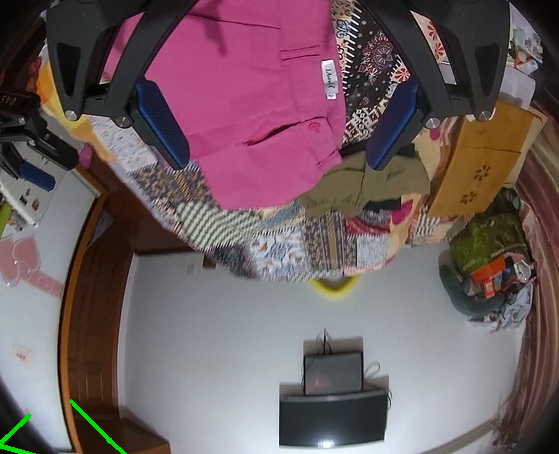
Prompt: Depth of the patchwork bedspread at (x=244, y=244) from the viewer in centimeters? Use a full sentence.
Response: The camera is separated from the patchwork bedspread at (x=244, y=244) by 73 cm.

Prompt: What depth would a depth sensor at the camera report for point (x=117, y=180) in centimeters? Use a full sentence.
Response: Point (x=117, y=180) sits 116 cm from the camera.

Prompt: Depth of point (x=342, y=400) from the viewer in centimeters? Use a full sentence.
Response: By my estimate, point (x=342, y=400) is 102 cm from the camera.

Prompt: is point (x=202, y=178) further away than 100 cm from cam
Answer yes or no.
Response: No.

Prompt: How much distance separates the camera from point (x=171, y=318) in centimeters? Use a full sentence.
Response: The distance between the lens and point (x=171, y=318) is 167 cm.

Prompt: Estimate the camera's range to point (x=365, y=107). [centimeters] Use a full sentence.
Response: The scene depth at point (x=365, y=107) is 31 cm.

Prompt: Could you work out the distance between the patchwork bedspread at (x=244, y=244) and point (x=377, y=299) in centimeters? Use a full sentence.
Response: A straight line from the patchwork bedspread at (x=244, y=244) to point (x=377, y=299) would be 113 cm long.

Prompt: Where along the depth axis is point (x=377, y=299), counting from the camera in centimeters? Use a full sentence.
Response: The distance from the camera to point (x=377, y=299) is 136 cm.

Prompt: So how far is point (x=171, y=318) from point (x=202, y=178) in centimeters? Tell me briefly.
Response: Straight-line distance, point (x=171, y=318) to point (x=202, y=178): 172 cm.

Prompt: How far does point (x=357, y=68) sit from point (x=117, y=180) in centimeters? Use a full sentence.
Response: The distance separating point (x=117, y=180) and point (x=357, y=68) is roughly 155 cm.

